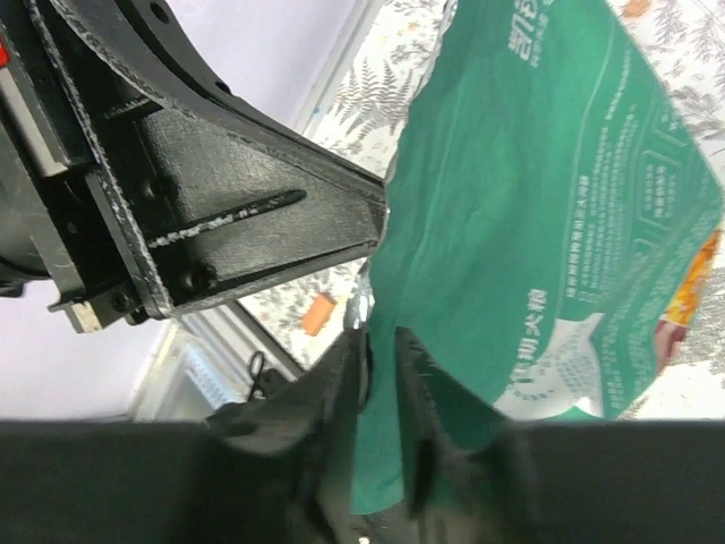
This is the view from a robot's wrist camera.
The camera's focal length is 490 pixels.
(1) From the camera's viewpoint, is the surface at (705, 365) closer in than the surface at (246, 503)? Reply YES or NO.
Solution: NO
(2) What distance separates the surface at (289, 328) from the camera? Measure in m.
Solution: 0.636 m
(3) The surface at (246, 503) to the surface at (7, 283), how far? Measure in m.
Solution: 0.183 m
